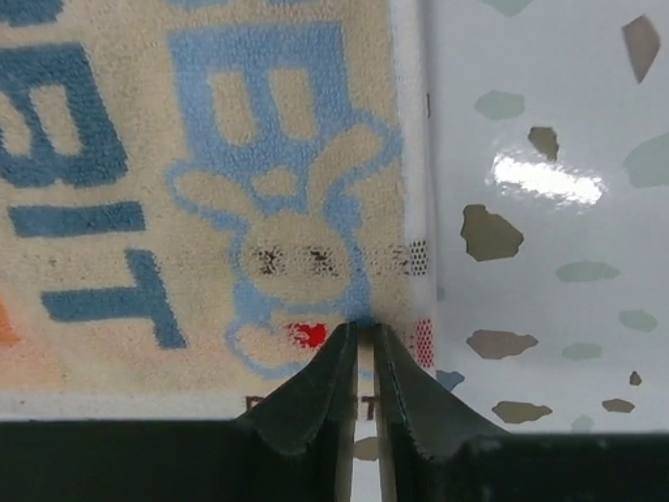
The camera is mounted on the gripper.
lens-to-spot at [503, 98] distance:
122 millimeters
depth at the spot at [73, 320]:
166 millimeters
the spot at [163, 194] depth (from camera):
141 millimeters
lens-to-spot at [557, 148] distance:
125 millimeters
camera range to the spot at [336, 64]:
121 millimeters
true distance the spot at [336, 64] to the spot at [157, 404]:
129 millimeters
the spot at [157, 404] distance to camera:
181 millimeters
sensor-to-spot at [110, 54] distance:
126 millimeters
